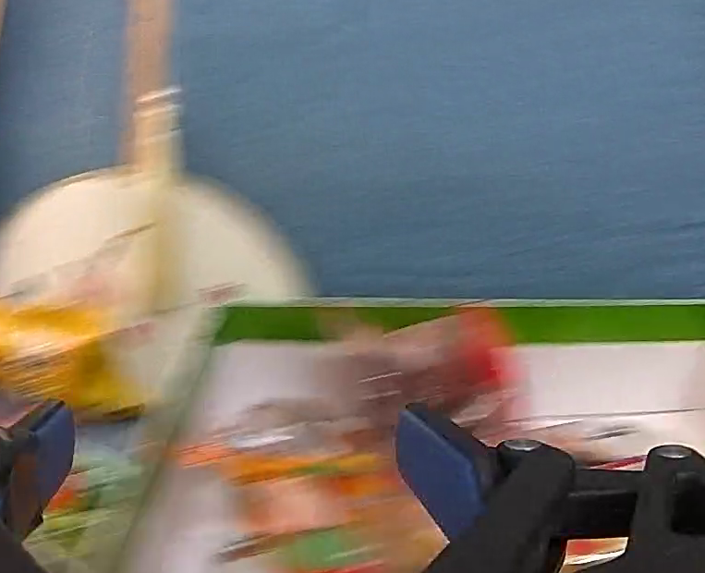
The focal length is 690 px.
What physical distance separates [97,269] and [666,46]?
0.311 metres

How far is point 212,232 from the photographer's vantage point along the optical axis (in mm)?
318

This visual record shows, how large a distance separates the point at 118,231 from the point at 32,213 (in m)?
0.048

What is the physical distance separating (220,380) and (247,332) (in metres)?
0.026

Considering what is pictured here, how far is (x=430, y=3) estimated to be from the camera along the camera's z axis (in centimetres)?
31.9

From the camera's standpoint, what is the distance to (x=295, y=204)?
12.73 inches

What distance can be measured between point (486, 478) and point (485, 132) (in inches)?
9.85

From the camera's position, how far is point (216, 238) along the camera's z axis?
318 millimetres

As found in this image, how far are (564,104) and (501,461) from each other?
0.262m

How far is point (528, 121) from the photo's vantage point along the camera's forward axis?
0.322m

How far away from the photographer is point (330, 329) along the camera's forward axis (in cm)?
30.8

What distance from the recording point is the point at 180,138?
32.1 centimetres

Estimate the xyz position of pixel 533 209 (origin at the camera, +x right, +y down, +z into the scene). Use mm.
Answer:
(88, -36, 324)

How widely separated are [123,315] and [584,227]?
0.227 meters

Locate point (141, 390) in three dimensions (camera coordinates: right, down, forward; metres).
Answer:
(-0.103, 0.052, 0.327)

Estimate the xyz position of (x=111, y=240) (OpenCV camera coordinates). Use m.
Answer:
(-0.113, -0.021, 0.311)

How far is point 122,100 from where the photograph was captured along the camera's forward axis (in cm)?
31.8

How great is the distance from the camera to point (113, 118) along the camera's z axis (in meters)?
0.318
